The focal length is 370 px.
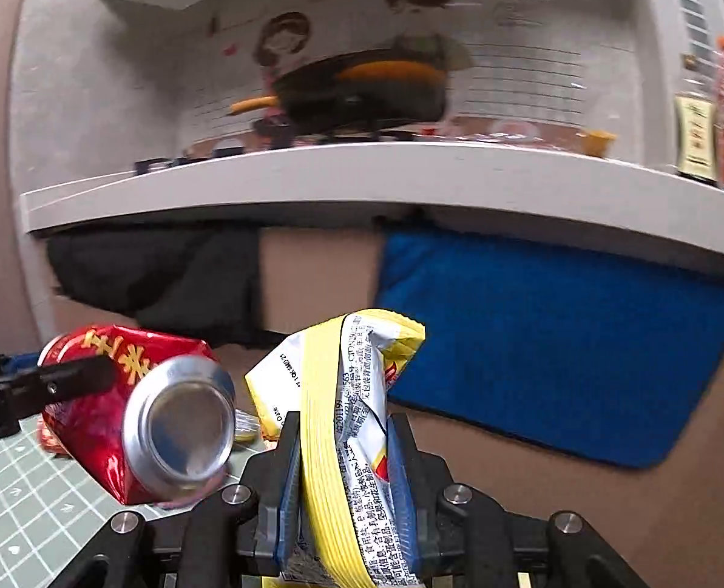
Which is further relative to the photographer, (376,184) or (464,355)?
(464,355)

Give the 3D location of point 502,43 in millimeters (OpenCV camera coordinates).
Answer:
(328, -587, 682)

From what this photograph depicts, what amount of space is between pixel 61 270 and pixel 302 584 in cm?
84.9

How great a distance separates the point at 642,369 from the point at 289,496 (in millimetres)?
347

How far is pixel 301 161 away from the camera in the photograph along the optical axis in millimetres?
335

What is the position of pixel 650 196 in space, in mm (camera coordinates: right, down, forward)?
(228, -82, 224)

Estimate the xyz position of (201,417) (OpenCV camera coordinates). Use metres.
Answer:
(-0.069, 0.053, 0.145)

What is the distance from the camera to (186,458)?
5.32 inches

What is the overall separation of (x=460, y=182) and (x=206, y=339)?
0.380 meters

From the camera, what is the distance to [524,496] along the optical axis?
0.368 metres

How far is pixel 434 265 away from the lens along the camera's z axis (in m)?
0.336

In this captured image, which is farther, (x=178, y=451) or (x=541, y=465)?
(x=541, y=465)

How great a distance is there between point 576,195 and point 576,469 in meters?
0.291

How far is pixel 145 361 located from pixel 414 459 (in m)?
0.131

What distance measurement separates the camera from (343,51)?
0.832 m

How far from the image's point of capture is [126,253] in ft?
1.635

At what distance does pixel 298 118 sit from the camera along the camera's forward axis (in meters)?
0.600

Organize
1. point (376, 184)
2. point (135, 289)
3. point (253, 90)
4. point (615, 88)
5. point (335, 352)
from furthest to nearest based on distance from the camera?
point (253, 90) → point (615, 88) → point (135, 289) → point (376, 184) → point (335, 352)

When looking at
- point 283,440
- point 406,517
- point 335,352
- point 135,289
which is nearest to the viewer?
point 406,517

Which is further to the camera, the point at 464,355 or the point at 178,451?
the point at 464,355

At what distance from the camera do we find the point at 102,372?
0.137 metres

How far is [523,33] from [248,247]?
790mm

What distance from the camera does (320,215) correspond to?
0.378 meters
